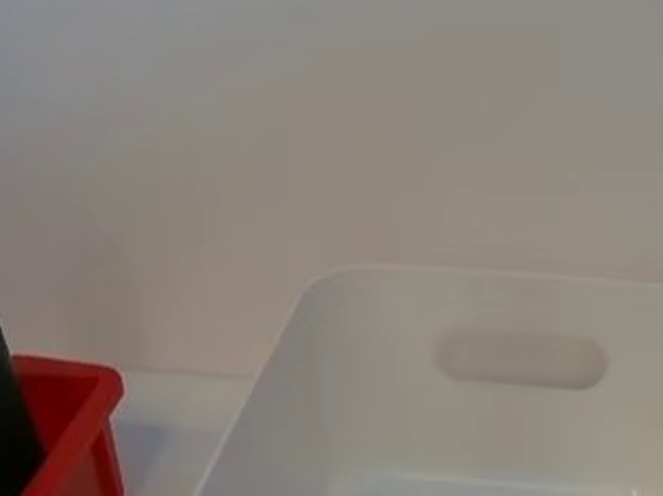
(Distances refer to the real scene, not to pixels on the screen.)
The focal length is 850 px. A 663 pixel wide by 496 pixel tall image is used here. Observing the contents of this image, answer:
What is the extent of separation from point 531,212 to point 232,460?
0.211 meters

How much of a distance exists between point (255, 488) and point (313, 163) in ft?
0.600

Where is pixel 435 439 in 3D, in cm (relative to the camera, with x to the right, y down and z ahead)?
(5.0, 9.3, 40.0)

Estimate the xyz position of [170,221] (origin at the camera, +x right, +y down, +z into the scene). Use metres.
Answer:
(-0.084, -0.013, 0.461)

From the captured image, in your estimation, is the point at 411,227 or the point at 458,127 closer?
the point at 458,127

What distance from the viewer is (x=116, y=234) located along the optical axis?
473mm

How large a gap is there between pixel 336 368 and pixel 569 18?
0.185 meters

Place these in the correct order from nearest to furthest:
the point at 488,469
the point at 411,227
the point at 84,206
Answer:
1. the point at 488,469
2. the point at 411,227
3. the point at 84,206

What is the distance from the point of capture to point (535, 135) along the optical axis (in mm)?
396

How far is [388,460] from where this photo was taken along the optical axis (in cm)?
40.7

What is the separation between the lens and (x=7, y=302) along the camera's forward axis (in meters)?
0.512

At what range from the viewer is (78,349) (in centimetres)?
51.8

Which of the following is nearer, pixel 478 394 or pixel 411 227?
pixel 478 394

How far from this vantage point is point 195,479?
42.7cm

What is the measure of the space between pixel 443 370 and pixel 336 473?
7.2cm

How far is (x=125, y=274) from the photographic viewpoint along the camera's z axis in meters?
0.485

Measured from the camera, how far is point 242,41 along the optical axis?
406 millimetres

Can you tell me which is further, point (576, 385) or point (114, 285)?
point (114, 285)

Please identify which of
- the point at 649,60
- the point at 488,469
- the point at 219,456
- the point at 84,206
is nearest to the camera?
the point at 219,456

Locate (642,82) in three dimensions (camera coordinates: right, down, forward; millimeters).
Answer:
(140, -74, 373)

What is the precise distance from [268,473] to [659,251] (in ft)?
0.745

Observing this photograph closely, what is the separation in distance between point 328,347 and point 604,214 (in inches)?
5.99

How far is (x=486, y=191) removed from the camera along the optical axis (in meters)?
0.414
